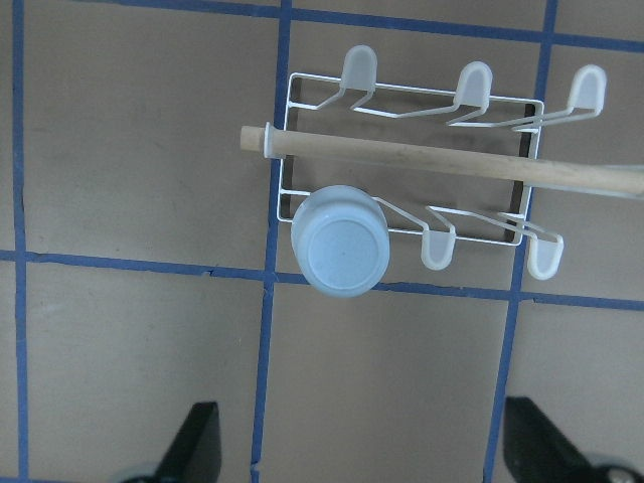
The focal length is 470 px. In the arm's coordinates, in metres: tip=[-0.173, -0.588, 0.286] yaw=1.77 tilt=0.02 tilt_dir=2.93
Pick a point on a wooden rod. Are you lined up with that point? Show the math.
Wooden rod: at (403, 155)
Spot straight below the gripper: (334, 274)
Error right in the picture ≈ 0.035 m
Error up in the picture ≈ 0.096 m
Picture right, in the arm's axes = (cos(yaw), sin(yaw)) = (cos(1.77), sin(1.77)) = (-0.198, 0.980)
Picture up, in the arm's axes = (-sin(yaw), cos(yaw)) = (-0.980, -0.198)
Move = error right × picture right + error up × picture up = 0.035 × (-0.198, 0.980) + 0.096 × (-0.980, -0.198) = (-0.101, 0.015) m
Target = tip + move = (-0.173, -0.588) + (-0.101, 0.015) = (-0.274, -0.573) m
Distance to move = √((-0.101)² + 0.015²) = 0.102 m
Lined up (within 0.02 m)? 0.102 ≥ 0.02, so no
